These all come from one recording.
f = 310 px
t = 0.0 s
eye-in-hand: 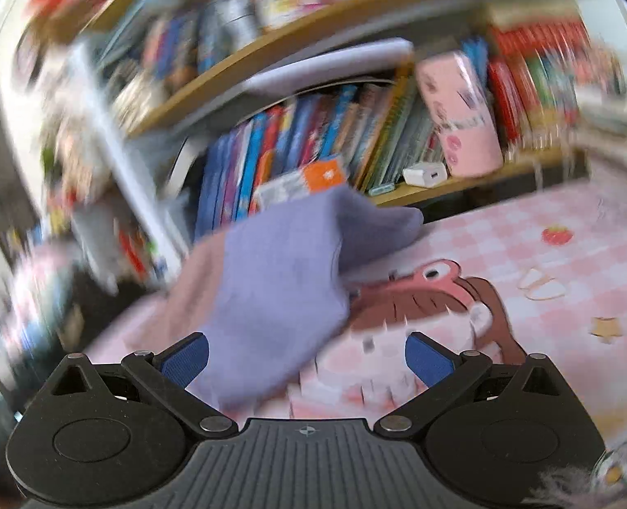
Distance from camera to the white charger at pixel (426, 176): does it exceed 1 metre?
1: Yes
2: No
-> 2
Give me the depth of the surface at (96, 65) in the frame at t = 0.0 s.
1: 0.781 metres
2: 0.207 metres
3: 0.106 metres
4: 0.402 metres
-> 4
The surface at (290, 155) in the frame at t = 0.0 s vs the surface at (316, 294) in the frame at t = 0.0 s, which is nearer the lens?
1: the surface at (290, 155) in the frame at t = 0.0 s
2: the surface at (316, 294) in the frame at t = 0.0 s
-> 2
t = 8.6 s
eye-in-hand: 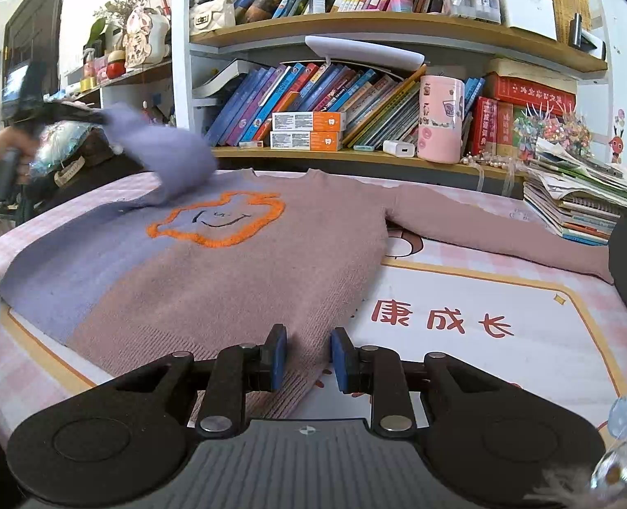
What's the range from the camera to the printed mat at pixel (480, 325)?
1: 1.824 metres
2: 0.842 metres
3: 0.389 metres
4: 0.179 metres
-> 4
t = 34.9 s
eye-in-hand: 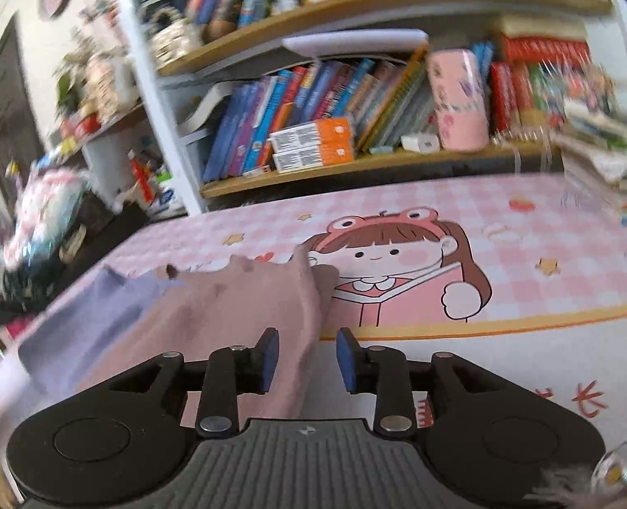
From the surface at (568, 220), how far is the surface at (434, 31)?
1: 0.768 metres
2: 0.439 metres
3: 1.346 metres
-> 2
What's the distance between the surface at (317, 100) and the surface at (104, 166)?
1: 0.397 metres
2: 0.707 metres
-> 2
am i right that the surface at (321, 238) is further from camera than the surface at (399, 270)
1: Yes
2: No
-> 1
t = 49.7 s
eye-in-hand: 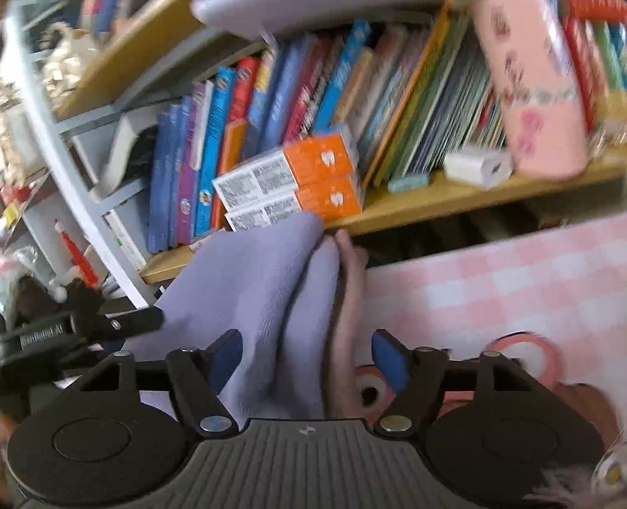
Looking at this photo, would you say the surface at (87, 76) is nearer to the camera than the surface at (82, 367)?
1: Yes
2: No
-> 2
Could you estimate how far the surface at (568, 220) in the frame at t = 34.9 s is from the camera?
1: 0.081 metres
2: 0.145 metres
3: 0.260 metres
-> 3
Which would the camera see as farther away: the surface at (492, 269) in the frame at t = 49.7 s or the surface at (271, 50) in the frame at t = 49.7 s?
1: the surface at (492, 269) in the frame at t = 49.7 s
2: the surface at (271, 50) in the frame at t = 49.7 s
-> 2
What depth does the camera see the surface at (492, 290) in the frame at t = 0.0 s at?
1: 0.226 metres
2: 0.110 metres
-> 1
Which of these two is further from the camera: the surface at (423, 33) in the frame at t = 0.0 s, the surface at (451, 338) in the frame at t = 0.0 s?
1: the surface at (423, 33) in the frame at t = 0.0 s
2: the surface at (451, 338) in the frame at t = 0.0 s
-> 1
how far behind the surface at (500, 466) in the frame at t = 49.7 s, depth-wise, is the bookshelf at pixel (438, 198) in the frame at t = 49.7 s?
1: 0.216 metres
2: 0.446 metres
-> 1
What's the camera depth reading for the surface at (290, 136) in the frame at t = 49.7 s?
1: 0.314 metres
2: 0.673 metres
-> 1
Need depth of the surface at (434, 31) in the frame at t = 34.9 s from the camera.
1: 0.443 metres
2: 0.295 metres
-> 1
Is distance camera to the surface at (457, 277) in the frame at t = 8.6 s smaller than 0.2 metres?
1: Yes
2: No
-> 2
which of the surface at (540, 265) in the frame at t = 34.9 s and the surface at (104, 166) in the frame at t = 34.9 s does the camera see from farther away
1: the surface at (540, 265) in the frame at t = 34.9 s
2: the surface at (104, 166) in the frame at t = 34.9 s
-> 2
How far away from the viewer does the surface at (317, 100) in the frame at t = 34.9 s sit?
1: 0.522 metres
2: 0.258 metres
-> 1
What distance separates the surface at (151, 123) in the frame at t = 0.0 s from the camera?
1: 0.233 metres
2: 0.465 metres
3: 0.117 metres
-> 2
